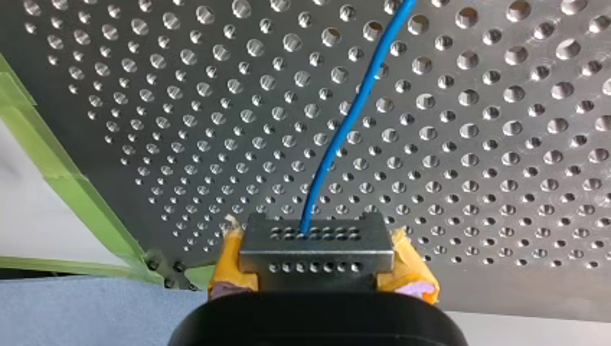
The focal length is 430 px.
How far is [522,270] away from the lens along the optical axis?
0.293 m

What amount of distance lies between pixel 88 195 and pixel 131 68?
150 mm

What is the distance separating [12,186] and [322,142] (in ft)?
0.958

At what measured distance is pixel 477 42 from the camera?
0.633 ft

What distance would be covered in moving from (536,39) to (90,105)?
0.256 meters

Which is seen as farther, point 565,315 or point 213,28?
point 565,315

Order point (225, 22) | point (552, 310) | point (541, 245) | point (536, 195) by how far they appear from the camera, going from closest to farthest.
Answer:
point (225, 22), point (536, 195), point (541, 245), point (552, 310)

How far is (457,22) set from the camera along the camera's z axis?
189 mm

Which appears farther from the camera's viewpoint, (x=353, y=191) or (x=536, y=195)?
(x=353, y=191)

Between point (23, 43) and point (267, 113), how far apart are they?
151 mm

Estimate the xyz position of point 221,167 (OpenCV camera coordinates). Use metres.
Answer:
(-0.059, -0.012, 0.295)

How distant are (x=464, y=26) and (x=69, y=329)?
1.858 feet

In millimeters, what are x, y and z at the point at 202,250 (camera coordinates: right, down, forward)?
(-90, 56, 374)

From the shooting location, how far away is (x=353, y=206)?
0.288 meters

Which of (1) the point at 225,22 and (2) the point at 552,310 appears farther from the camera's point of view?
(2) the point at 552,310

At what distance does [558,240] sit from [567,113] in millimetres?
94

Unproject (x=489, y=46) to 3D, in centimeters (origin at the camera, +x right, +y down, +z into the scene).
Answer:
(8.1, -6.1, 19.3)

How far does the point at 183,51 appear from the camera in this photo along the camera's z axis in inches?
9.20

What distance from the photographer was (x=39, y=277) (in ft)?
1.674

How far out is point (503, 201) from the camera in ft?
0.832

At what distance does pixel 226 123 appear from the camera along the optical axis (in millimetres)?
263

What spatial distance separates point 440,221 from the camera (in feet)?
0.912

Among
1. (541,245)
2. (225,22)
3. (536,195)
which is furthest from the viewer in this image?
(541,245)
